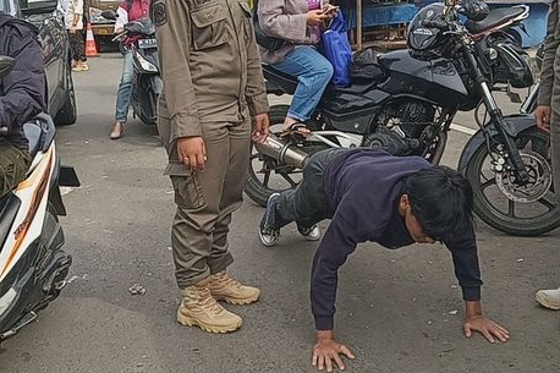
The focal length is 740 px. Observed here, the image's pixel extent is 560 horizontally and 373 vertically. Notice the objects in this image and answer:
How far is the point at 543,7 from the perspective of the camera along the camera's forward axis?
613 inches

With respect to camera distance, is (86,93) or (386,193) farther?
(86,93)

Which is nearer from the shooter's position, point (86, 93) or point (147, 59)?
point (147, 59)

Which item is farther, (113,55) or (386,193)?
(113,55)

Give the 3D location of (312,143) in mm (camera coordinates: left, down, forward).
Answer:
(-218, -291, 5068)

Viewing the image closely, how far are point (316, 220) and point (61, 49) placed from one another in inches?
191

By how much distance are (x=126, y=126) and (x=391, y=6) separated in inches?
353

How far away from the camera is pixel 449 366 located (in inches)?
132

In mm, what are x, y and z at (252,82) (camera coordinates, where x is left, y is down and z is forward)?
(142, -537, 3824)

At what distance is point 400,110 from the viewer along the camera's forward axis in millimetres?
4980

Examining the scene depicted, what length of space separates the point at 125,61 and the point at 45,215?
195 inches

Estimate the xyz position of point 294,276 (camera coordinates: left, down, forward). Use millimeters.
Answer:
(-78, 518, 4333)

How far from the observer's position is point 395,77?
16.1 feet

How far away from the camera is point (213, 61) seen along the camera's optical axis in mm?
3446

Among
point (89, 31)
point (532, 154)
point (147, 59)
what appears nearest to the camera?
point (532, 154)

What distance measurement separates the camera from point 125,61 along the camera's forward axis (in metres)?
8.19

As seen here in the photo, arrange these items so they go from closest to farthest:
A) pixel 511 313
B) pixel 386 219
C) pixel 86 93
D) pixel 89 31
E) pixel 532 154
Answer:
pixel 386 219
pixel 511 313
pixel 532 154
pixel 86 93
pixel 89 31

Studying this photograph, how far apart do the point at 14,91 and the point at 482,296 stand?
261 centimetres

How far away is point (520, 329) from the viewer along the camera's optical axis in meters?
3.70

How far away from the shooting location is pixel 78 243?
4909 millimetres

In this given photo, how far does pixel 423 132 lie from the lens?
16.4ft

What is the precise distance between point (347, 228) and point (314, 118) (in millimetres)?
2069

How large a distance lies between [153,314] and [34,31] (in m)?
1.56
